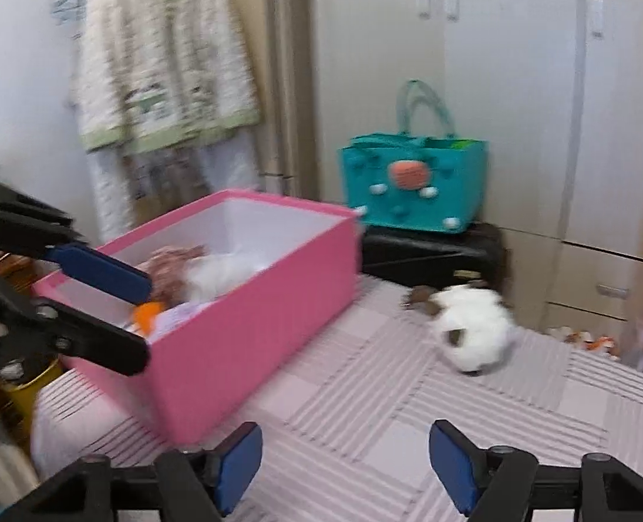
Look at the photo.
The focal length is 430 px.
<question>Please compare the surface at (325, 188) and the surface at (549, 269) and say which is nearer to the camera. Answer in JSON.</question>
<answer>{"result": "surface at (549, 269)"}</answer>
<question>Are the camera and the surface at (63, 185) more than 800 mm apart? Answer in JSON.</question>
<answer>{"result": true}</answer>
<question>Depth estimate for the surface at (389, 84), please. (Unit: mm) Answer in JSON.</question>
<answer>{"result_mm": 1100}</answer>
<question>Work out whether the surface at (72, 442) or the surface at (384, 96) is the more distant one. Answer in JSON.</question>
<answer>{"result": "surface at (384, 96)"}</answer>
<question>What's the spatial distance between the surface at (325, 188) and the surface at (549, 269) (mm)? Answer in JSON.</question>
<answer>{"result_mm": 694}</answer>
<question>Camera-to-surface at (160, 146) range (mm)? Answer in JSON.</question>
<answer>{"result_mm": 1173}</answer>
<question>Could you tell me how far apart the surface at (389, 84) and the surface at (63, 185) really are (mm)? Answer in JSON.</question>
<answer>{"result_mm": 1308}</answer>
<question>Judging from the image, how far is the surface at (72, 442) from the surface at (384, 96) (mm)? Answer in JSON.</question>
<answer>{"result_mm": 1072}</answer>
